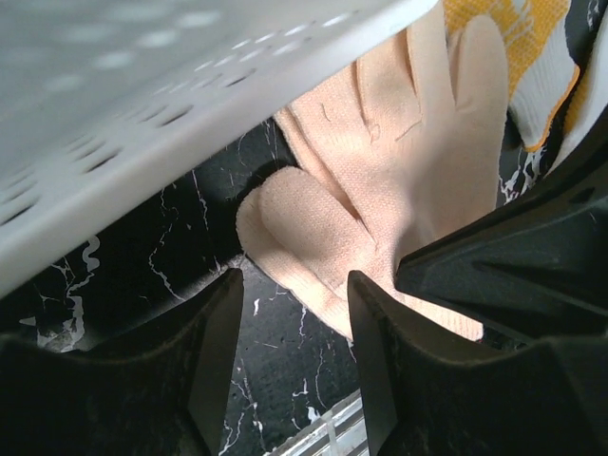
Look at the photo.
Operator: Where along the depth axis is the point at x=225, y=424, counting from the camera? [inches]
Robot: 4.2 in, roughly.
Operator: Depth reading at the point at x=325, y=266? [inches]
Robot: Roughly 6.8 in.
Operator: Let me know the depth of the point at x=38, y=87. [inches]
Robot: Close to 4.3 in.
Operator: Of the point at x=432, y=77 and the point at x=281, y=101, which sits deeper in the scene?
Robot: The point at x=432, y=77, I'd say.
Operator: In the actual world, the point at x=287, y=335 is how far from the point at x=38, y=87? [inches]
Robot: They're about 5.7 in apart.
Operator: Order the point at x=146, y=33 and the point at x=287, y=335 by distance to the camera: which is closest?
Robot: It looks like the point at x=146, y=33 is nearer.
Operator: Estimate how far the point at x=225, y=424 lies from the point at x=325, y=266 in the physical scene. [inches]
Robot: That's roughly 3.3 in.
